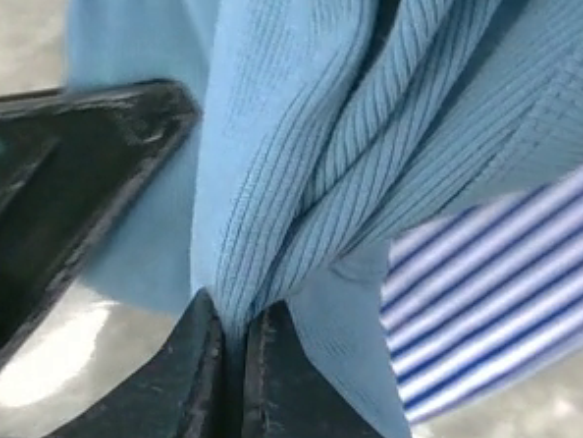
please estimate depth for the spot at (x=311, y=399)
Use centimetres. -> That's 9.1cm.
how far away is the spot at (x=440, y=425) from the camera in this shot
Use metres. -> Estimated at 0.322m.
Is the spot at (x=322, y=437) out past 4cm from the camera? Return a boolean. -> true
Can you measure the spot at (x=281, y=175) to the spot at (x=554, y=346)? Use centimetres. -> My estimate is 19.1cm.
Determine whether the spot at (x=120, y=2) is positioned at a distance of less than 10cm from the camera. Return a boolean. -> false
